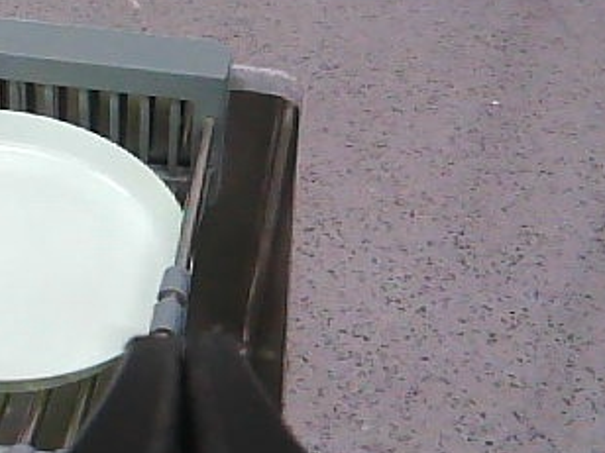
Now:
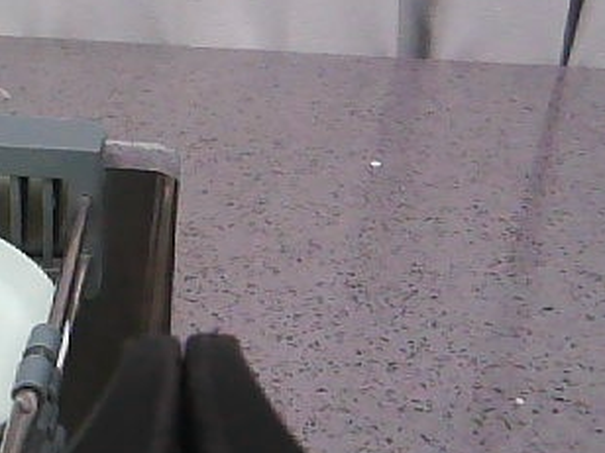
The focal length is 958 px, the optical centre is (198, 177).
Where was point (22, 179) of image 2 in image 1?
[151, 98]
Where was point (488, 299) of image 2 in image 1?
[590, 268]
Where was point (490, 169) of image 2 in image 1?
out of view
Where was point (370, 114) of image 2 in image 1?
[494, 39]
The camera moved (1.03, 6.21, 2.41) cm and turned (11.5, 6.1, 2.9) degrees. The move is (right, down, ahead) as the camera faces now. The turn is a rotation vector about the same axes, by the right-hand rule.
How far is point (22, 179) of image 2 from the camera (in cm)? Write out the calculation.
In image 1: (151, 98)
Lens distortion: small
Without the rotation = (151, 98) rotated by (-11.5, -6.1, -2.9) degrees = (48, 296)
Parallax in y = 296 − 179 = 117 px
Pixels from centre = 296 − 177 = 119 px
Depth = (focal length × move down − pixels from centre × move ahead) ÷ parallax = (958 × 6.21 − 119 × 2.41) ÷ 117 = (5949.18 − 286.79) ÷ 117 = 5662.39 ÷ 117 = 48.4 cm
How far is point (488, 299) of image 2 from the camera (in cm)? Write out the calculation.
In image 1: (590, 268)
Lens distortion: small
Without the rotation = (590, 268) rotated by (-11.5, -6.1, -2.9) degrees = (496, 443)
Parallax in y = 443 − 299 = 144 px
Pixels from centre = 443 − 177 = 266 px
Depth = (focal length × move down − pixels from centre × move ahead) ÷ parallax = (958 × 6.21 − 266 × 2.41) ÷ 144 = (5949.18 − 641.06) ÷ 144 = 5308.12 ÷ 144 = 36.9 cm
